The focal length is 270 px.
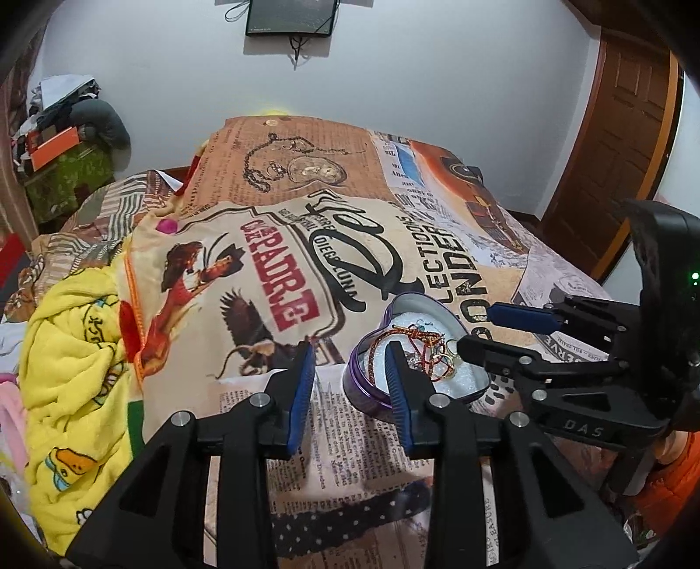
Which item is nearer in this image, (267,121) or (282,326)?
(282,326)

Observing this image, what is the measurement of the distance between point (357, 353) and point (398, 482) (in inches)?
3.62

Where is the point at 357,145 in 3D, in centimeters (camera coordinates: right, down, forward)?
(1.5, -35.7, 63.6)

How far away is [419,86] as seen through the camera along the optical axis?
1.133 m

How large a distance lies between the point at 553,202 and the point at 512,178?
18.11 inches

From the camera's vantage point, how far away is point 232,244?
0.288 metres

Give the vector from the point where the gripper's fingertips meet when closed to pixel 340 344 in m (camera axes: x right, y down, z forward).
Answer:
(-0.009, 0.014, 0.078)

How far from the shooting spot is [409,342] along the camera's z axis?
0.633ft

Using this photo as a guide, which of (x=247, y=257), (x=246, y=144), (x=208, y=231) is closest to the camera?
(x=247, y=257)

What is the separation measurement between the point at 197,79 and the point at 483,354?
153.8 centimetres

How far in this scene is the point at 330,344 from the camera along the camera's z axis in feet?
0.681

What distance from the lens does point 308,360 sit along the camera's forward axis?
111mm

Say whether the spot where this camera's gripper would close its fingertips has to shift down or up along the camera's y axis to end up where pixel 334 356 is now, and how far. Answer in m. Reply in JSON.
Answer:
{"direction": "down", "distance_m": 0.022}

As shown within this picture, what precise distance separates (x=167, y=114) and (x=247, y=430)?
1.587 m

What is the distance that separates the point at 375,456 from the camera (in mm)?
144

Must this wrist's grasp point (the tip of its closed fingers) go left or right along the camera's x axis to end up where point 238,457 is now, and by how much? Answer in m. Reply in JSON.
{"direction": "left", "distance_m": 0.030}

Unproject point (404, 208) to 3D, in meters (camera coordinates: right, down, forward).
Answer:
(0.099, -0.136, 0.477)

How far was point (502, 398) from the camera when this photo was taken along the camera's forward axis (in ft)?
0.640

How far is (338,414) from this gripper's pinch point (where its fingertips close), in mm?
66

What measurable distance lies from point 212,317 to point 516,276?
0.352 meters

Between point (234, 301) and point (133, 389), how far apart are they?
190mm

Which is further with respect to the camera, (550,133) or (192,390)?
(550,133)

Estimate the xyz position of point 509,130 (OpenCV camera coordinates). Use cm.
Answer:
(105.4, -101.1, 134.7)

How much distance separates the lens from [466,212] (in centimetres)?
55.8

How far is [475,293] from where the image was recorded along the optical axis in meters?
0.268

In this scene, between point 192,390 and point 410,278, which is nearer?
point 192,390

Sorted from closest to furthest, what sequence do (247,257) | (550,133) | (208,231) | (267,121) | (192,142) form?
(247,257), (208,231), (267,121), (192,142), (550,133)
